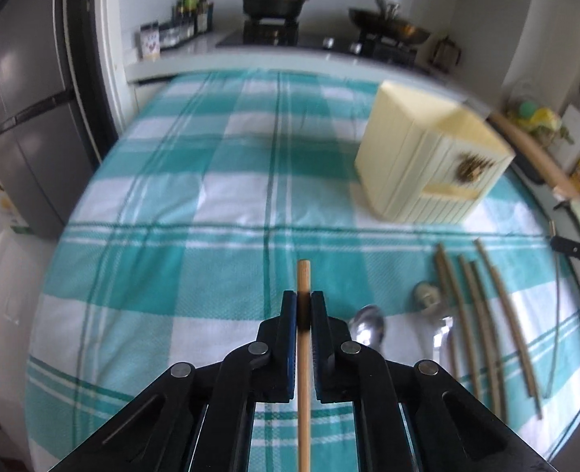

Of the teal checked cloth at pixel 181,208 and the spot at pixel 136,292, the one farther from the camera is the teal checked cloth at pixel 181,208.
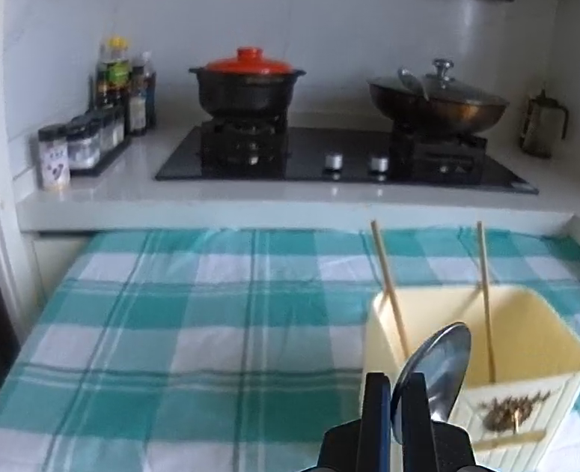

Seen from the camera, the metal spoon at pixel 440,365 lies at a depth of thirteen centimetres.
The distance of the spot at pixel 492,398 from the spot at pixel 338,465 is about twenty-three centimetres.
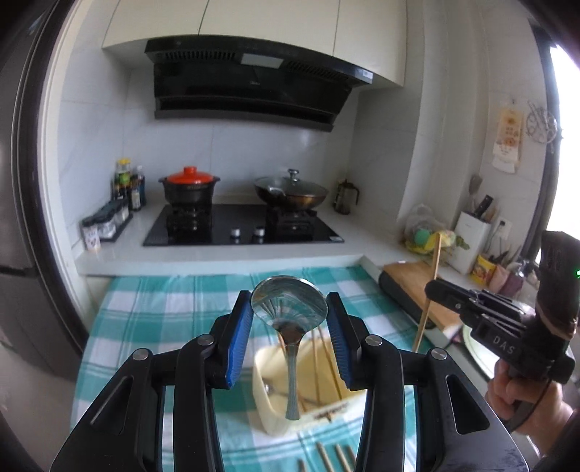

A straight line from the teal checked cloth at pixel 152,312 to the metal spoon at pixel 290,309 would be fifty-one centimetres long.
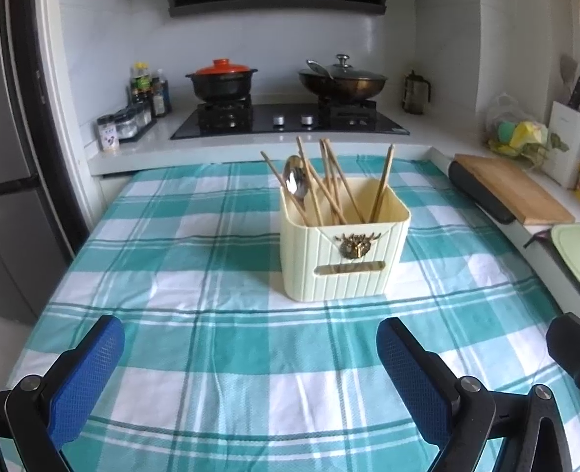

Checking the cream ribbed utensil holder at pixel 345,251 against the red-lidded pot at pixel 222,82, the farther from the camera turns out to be the red-lidded pot.
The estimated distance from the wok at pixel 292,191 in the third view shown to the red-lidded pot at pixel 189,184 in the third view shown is thirty-eight centimetres.
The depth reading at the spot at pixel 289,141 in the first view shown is thirty-five centimetres.
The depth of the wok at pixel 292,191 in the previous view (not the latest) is eighty-four centimetres.
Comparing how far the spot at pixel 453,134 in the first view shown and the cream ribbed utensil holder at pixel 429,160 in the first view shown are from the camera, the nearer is the cream ribbed utensil holder at pixel 429,160 in the first view shown.
